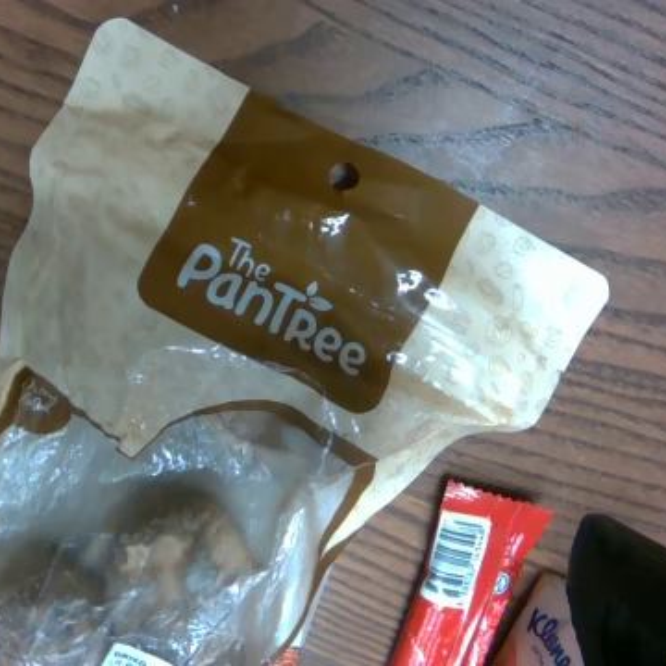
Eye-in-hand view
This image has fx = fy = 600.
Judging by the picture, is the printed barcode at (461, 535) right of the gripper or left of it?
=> Right
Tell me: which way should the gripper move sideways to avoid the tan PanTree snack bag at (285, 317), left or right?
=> Left
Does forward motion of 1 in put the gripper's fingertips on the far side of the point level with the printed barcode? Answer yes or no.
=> No
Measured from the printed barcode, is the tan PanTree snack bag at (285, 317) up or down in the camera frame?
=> Up
